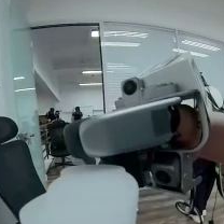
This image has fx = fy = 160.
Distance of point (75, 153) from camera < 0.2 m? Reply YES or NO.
YES
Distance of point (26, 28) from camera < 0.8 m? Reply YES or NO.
NO
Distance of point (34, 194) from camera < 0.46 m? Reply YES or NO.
NO
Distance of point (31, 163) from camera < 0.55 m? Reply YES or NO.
NO
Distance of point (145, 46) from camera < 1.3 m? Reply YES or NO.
NO
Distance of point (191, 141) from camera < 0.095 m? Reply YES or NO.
NO
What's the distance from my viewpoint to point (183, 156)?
0.165 m
